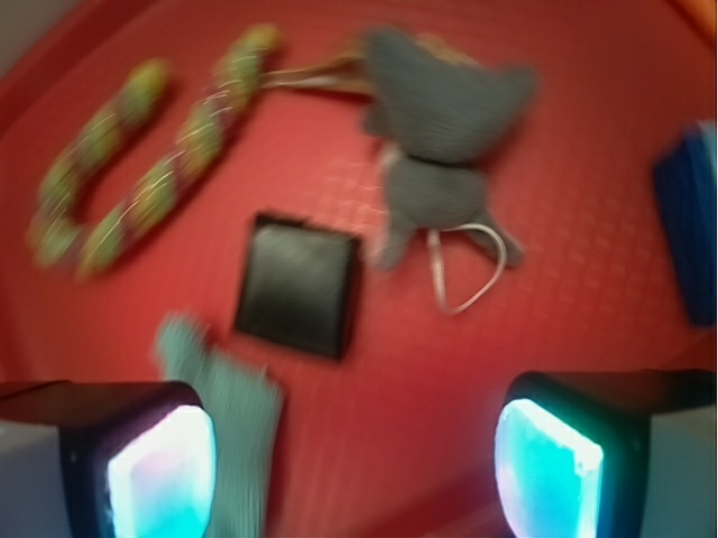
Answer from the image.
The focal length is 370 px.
Query: How far does pixel (706, 294) sit from pixel (68, 48)? Give it in centimeters. A rough figure will do.
Result: Somewhere around 31 centimetres.
Query: Would pixel (68, 48) be farther from the viewpoint than pixel (706, 294)? True or false?
Result: True
Query: What's the camera's distance to pixel (394, 400)? Give it in centimeters. A rough figure will do.
Result: I'd estimate 15 centimetres.
Query: Distance of pixel (394, 400) relative to pixel (454, 325)? Give it in centimeters. A rough figure will do.
Result: Estimated: 4 centimetres.
Query: How much further from the lens than pixel (454, 325) is pixel (42, 163)? Give it in centimeters. A rough figure will do.
Result: Approximately 4 centimetres.
Query: Depth of pixel (264, 54) from the viewer? Give it in centimeters. A rough figure will do.
Result: About 16 centimetres.
Query: Pixel (39, 293) — depth? Give it in centimeters. A rough figure will do.
Result: Maybe 18 centimetres.
